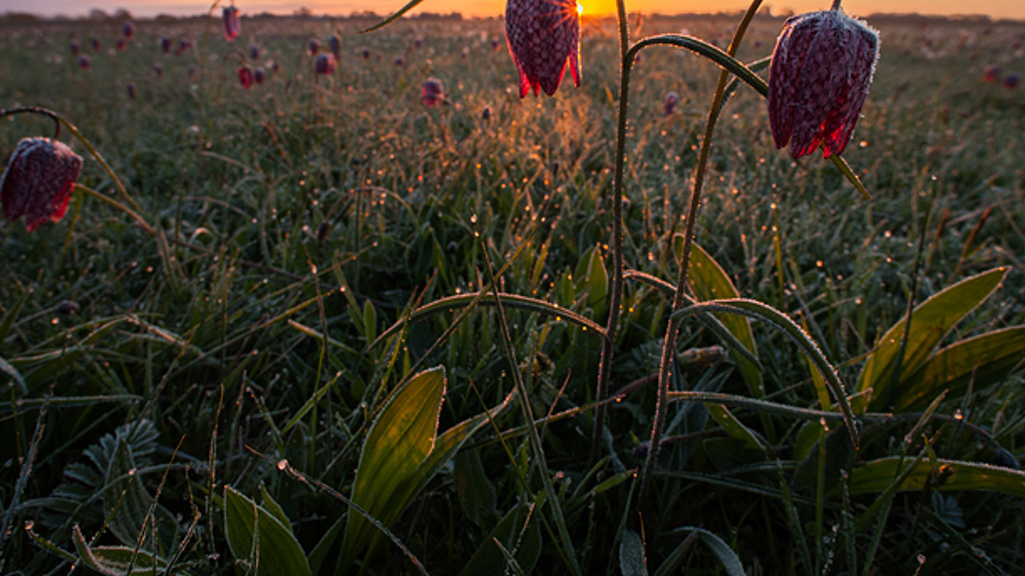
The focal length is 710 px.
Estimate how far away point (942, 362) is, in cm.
23.6
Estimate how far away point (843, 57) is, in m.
0.17
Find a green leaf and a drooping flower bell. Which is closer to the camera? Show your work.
Green leaf: at (394, 457), depth ≈ 19.3 cm
Drooping flower bell: at (819, 81), depth ≈ 17.1 cm
Comparison: 17.1 < 19.3
Closer to the camera: drooping flower bell
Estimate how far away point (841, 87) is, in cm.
17.2
